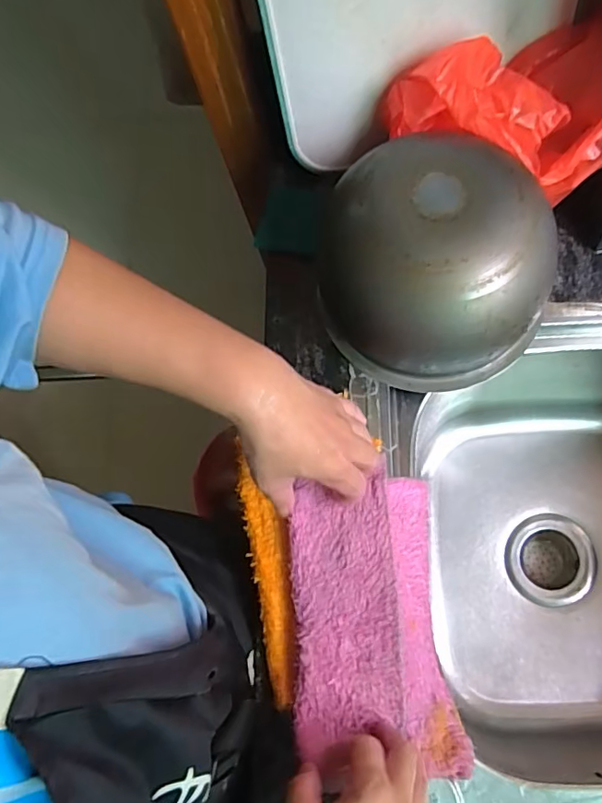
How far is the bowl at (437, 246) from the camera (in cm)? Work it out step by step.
Edges: (437, 133), (437, 392)
Real span ~ 23.3 cm
Apparent span = 392 - 133 = 259 px
Focal length ~ 540 px
Distance = focal length * real span / apparent span = 540 * 23.3 / 259 = 48.6 cm
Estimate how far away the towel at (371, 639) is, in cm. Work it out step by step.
Edges: (381, 462), (436, 778)
Real span ~ 27.3 cm
Apparent span = sqrt((436 - 381)**2 + (778 - 462)**2) = 321 px
Distance = focal length * real span / apparent span = 540 * 27.3 / 321 = 45.9 cm
